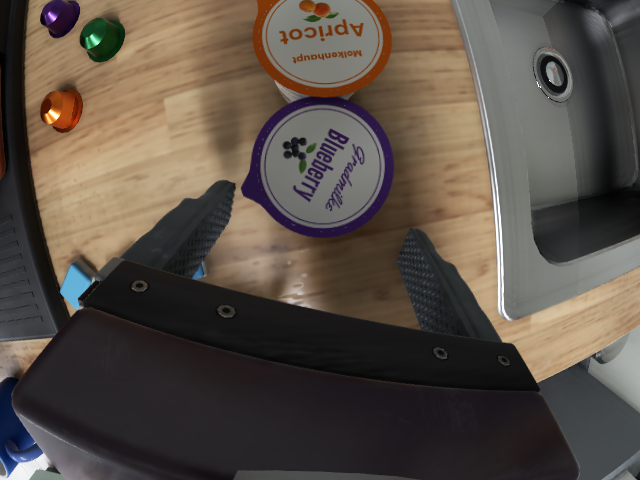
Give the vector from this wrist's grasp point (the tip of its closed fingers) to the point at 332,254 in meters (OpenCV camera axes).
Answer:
(0.009, 0.019, 0.045)

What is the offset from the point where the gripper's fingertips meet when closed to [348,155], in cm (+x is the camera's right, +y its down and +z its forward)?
(1.4, -3.1, -3.3)

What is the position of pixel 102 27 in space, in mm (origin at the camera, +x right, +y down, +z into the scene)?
(-156, -153, 166)

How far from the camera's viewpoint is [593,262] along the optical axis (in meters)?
0.247

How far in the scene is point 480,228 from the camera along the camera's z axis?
234 millimetres

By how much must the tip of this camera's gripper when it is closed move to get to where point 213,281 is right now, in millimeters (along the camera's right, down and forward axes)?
(-77, 39, 44)

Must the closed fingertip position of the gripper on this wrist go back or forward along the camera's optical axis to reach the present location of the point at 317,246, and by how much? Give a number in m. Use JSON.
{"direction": "forward", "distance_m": 0.044}

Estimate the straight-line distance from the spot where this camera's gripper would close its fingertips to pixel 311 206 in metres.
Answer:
0.030

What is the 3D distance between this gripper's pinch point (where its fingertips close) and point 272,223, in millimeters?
50

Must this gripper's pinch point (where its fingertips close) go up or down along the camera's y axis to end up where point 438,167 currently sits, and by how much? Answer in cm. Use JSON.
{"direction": "up", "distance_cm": 4.3}

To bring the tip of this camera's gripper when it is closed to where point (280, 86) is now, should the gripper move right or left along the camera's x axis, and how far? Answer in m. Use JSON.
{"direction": "left", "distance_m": 0.021}

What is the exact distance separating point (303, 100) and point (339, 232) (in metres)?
0.066

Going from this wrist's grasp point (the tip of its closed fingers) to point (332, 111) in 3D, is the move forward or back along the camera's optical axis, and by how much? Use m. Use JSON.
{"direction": "back", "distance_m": 0.038}

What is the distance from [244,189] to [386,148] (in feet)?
0.232

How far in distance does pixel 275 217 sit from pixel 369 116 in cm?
6.6

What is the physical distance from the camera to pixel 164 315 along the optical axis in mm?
60

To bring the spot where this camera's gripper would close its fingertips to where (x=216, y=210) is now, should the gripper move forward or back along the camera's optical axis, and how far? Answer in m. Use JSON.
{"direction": "back", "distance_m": 0.043}

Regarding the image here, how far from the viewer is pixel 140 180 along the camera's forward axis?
21.2 cm

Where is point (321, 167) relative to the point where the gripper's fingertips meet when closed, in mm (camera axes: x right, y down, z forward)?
(1, -25, -33)

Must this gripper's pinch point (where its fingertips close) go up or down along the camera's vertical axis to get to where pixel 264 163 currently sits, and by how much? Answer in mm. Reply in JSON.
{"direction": "up", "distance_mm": 27}
